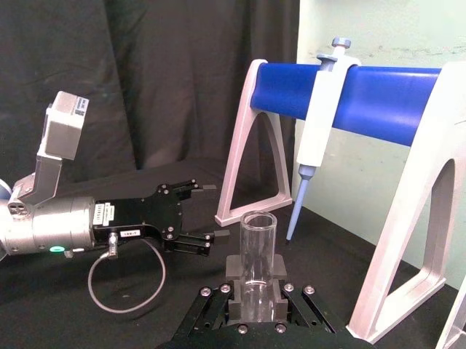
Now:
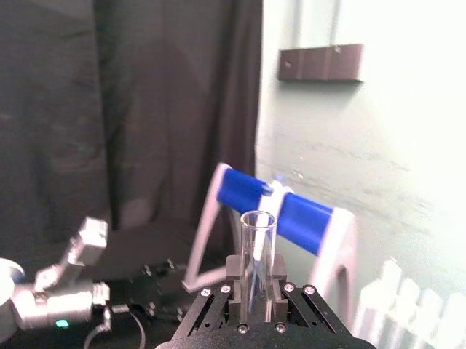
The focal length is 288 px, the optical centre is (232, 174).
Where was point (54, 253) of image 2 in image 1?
[74, 192]
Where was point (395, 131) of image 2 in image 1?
out of view
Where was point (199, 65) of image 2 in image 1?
out of view
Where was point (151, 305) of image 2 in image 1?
[169, 229]
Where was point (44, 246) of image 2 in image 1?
[63, 186]
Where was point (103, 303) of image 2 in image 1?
[106, 224]
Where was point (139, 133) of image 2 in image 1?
[155, 52]
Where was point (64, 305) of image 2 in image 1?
[54, 225]
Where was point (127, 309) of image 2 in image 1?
[138, 233]
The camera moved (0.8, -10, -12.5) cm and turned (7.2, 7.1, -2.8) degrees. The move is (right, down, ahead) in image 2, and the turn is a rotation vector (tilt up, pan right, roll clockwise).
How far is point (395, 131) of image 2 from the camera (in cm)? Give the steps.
Same point in image 1: out of view, so can't triangulate
Depth by eye ≈ 68.3 cm
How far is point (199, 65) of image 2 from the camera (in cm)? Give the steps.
Same point in image 1: out of view, so can't triangulate
Depth by eye ≈ 84.0 cm
